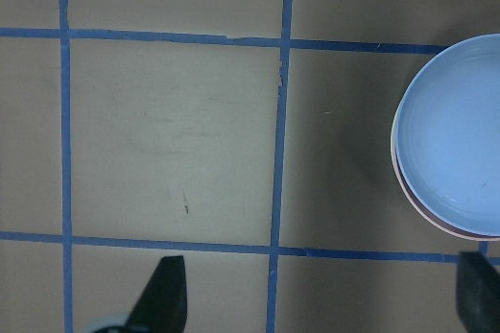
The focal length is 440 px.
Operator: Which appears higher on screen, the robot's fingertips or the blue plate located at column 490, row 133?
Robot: the blue plate located at column 490, row 133
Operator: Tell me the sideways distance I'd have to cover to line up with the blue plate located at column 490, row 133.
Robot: right by 21.3 centimetres
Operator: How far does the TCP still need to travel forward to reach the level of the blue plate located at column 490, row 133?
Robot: 33.2 centimetres
